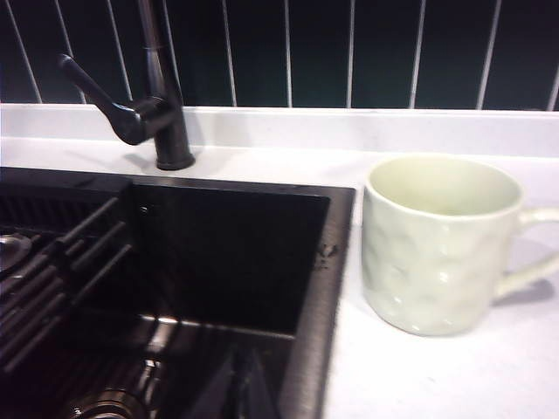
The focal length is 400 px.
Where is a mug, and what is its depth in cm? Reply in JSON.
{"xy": [437, 245], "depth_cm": 21.4}
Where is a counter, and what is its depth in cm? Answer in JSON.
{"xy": [419, 376], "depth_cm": 23.0}
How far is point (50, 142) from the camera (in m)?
0.60
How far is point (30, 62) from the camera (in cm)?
57.5
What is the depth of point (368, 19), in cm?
46.3
